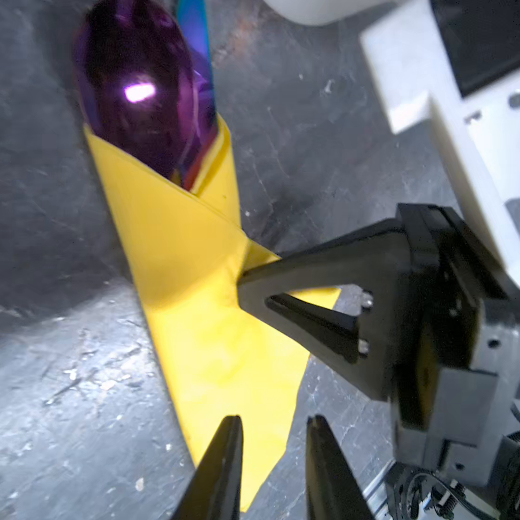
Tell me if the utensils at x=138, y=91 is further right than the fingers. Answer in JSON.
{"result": false}
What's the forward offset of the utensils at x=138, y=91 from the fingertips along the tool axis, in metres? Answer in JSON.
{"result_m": 0.051}
